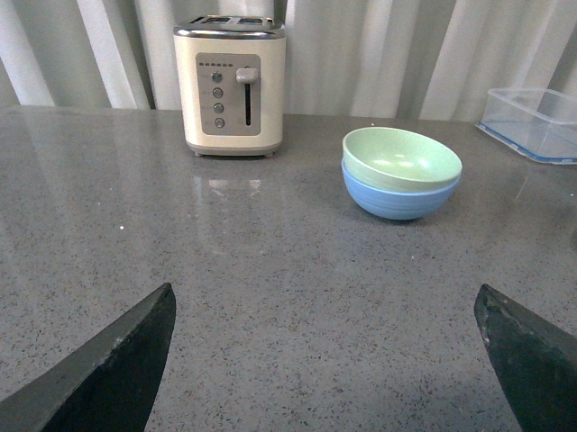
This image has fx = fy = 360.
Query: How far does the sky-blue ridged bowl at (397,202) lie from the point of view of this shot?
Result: Roughly 38.8 centimeters
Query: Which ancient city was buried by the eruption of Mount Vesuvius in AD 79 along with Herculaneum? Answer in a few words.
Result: The Roman city of Pompeii
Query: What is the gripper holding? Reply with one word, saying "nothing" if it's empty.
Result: Nothing
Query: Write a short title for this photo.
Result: Toaster and stacked bowls on a speckled tabletop
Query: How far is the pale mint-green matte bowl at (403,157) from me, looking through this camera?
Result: Roughly 48.7 centimeters
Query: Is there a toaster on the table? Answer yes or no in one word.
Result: Yes
